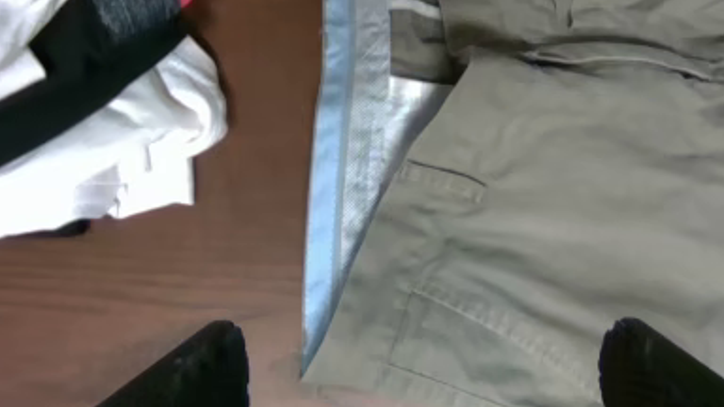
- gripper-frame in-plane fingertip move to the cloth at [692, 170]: right 16.7cm; down 11.7cm
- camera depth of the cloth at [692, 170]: 38.5cm
